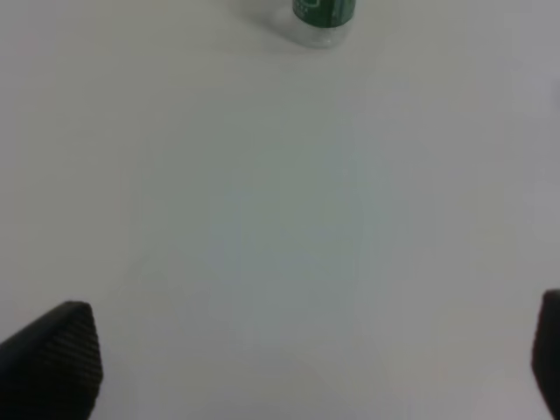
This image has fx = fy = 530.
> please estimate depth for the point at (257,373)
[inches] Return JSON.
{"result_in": 11.6}
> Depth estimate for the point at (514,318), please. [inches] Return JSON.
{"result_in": 12.6}
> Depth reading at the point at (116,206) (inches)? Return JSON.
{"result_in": 14.0}
